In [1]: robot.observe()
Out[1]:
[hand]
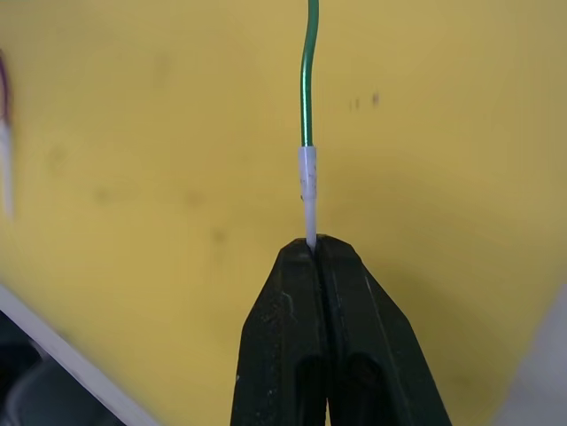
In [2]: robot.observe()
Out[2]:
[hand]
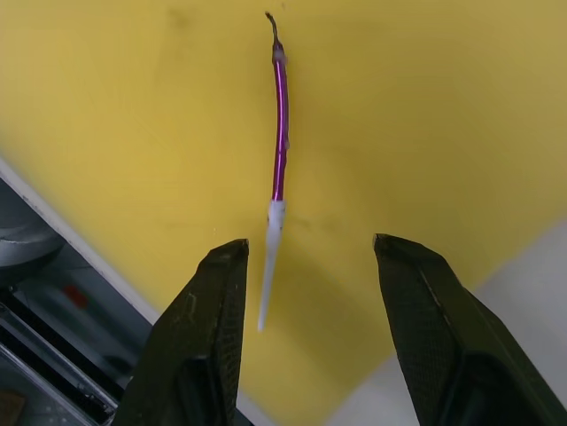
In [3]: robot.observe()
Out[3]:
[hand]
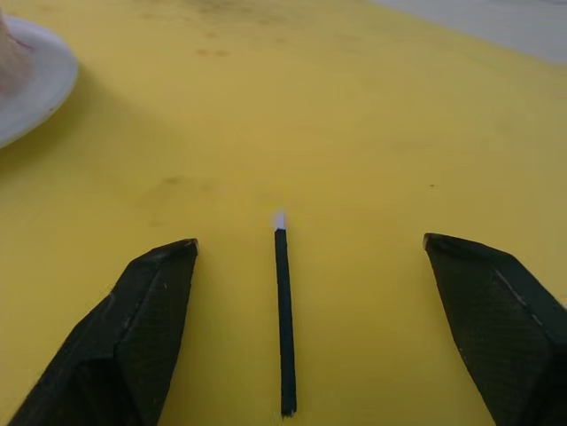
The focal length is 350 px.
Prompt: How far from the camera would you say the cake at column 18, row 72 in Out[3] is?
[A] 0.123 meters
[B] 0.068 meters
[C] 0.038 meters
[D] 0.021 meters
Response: A

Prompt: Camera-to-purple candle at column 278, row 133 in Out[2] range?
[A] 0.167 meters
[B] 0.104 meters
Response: B

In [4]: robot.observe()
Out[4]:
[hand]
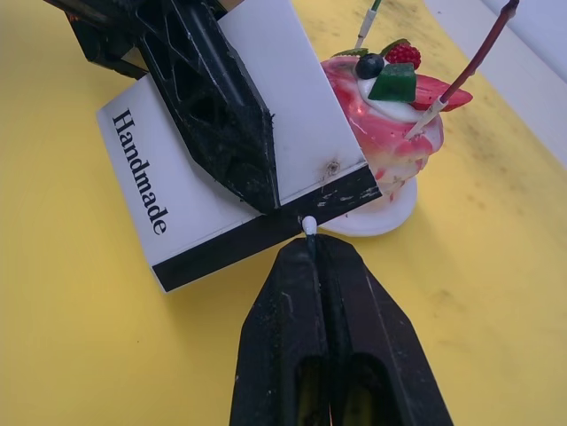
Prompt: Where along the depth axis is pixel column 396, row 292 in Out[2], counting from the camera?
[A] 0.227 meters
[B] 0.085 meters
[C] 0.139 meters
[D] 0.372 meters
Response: B

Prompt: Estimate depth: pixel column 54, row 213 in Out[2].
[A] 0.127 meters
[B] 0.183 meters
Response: A

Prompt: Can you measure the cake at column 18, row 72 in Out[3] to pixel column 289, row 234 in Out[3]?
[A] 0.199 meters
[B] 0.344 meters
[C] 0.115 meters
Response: C

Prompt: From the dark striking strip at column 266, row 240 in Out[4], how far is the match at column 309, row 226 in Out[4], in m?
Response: 0.017 meters

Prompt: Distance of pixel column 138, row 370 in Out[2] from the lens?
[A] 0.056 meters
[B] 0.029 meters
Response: A

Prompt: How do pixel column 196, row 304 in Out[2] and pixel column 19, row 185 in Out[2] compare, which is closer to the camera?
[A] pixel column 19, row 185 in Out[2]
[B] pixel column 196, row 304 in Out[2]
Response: B

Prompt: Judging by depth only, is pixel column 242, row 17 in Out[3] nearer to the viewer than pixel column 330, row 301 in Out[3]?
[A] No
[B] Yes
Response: A

